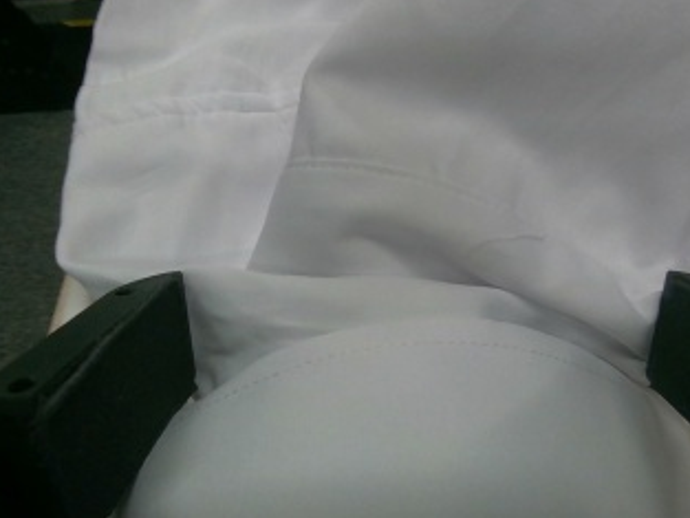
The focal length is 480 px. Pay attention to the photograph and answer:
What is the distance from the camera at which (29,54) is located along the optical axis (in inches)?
47.04

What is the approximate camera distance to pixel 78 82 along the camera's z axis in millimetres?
1214

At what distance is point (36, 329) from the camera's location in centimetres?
91.0

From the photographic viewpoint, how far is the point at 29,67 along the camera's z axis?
1.213 m

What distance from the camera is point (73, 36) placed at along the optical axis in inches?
51.25

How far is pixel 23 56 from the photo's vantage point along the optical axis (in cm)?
118.8

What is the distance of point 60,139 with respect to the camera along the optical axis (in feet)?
3.735

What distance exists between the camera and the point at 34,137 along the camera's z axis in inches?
45.22
